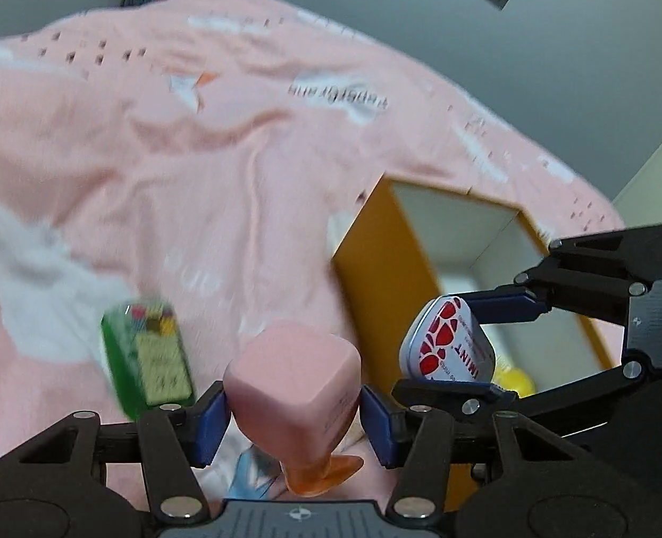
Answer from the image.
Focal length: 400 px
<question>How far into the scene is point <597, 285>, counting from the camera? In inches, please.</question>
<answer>The camera sees point <597, 285> at a depth of 5.4 in.</answer>
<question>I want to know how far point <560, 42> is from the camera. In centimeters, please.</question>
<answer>The estimated depth of point <560, 42> from the camera is 170.7 cm.</answer>
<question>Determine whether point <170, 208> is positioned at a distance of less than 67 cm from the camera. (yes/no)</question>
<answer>yes</answer>
